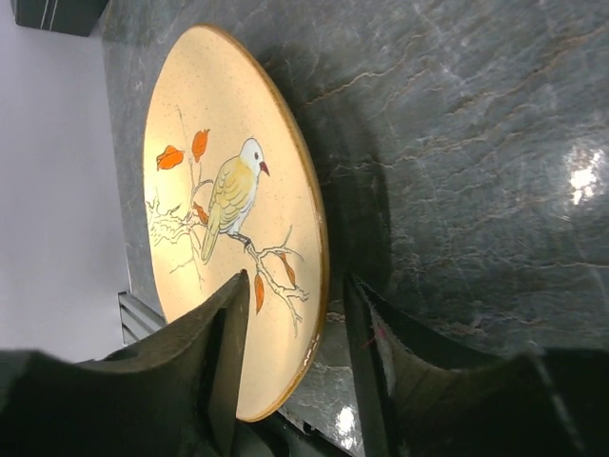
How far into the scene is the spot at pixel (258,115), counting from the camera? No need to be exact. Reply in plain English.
It's roughly 17 centimetres from the lens.
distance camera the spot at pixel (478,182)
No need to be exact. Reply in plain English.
Roughly 11 centimetres.
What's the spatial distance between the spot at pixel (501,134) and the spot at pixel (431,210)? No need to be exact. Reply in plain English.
3 centimetres
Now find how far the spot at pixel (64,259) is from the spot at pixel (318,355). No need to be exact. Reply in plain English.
They're about 45 centimetres apart.
